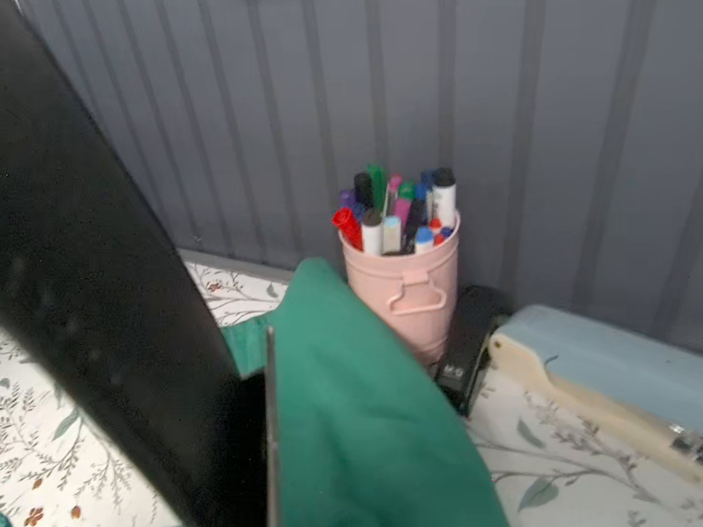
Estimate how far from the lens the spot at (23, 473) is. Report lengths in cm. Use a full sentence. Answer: The spot at (23, 473) appears at a camera distance of 38.0 centimetres.
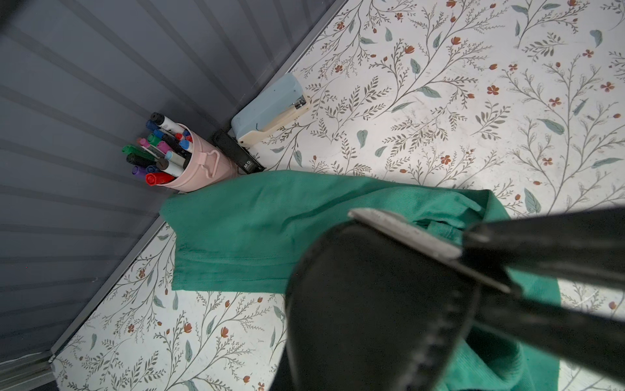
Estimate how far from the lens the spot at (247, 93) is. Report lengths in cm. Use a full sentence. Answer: The spot at (247, 93) appears at a camera distance of 45.7 centimetres.
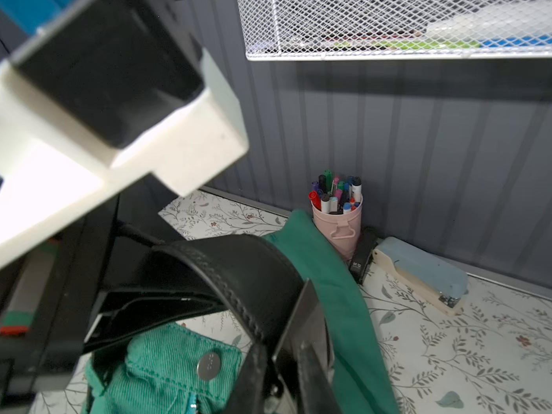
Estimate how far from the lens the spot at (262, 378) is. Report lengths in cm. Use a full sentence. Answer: The spot at (262, 378) appears at a camera distance of 7.4 centimetres.
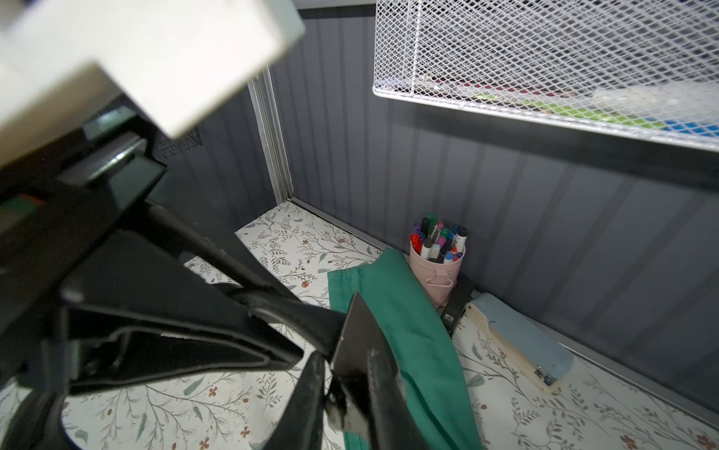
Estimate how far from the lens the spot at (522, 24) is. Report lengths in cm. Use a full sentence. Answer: The spot at (522, 24) appears at a camera distance of 22.0 centimetres.
